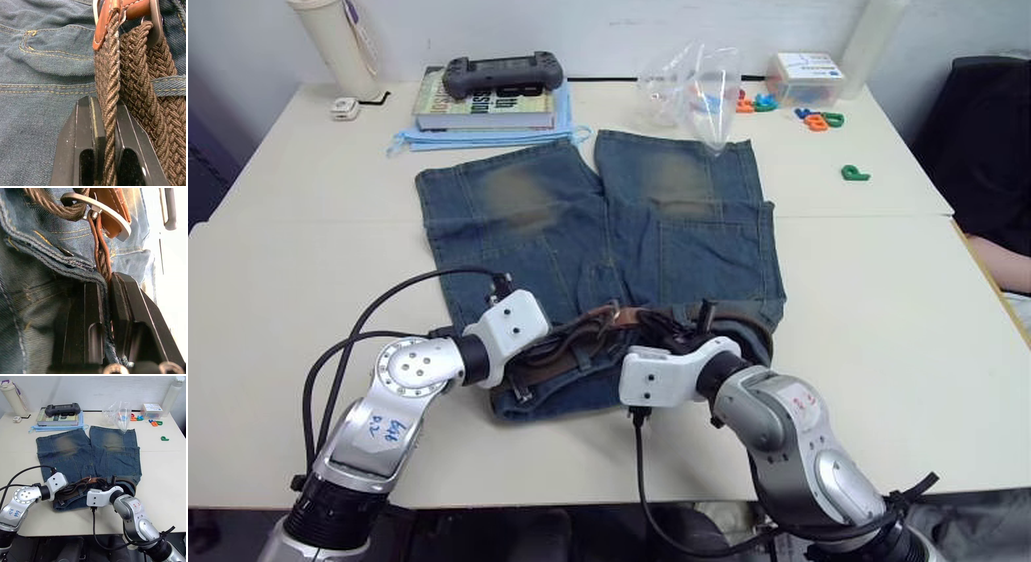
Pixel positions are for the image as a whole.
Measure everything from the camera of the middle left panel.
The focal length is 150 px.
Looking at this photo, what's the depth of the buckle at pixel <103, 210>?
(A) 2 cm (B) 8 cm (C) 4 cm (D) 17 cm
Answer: (B)
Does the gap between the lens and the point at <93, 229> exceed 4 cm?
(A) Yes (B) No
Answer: (A)
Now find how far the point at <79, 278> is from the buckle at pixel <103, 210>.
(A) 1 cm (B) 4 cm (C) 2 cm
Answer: (B)
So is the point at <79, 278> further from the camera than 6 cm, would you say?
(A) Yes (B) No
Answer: (A)
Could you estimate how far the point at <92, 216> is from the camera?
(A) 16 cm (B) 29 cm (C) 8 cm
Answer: (C)
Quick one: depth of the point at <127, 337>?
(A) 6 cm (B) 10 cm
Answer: (A)
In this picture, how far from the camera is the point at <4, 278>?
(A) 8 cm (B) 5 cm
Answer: (A)
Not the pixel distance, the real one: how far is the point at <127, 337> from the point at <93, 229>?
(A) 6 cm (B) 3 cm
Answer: (A)
